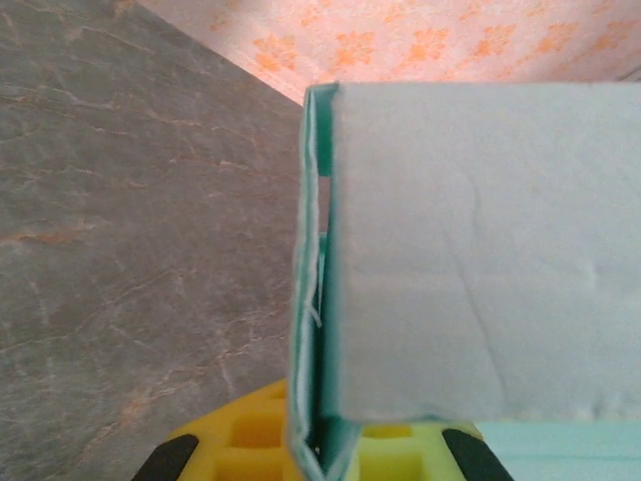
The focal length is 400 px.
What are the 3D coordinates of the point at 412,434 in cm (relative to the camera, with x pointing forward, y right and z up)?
(6.8, 1.7, -3.4)

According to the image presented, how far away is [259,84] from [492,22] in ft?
0.948

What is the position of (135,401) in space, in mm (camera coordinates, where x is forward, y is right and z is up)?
(201, -93, -82)

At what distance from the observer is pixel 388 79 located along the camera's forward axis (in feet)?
1.681

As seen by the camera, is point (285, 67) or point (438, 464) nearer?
point (438, 464)

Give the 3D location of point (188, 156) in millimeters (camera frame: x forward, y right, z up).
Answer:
(312, -101, 67)

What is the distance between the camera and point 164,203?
273 millimetres

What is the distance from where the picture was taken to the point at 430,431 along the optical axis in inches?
2.68

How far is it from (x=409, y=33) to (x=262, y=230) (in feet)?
0.990

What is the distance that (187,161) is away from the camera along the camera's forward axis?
1.012ft

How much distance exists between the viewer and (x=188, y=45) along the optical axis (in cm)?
38.0

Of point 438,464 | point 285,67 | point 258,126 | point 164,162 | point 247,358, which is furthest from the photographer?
point 285,67

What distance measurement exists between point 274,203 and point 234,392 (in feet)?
0.590

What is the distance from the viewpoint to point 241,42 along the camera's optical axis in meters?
0.413

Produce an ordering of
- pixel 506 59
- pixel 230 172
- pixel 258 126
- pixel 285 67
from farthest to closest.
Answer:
pixel 506 59
pixel 285 67
pixel 258 126
pixel 230 172

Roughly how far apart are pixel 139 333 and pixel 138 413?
0.138ft

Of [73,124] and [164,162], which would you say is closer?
[73,124]

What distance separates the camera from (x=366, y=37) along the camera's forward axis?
446mm

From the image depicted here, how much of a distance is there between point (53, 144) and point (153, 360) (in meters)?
0.139

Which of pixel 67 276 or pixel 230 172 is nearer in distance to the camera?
pixel 67 276

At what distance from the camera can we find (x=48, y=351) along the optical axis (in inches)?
7.18

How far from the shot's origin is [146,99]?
0.998 ft

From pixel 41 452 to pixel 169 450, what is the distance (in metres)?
0.146
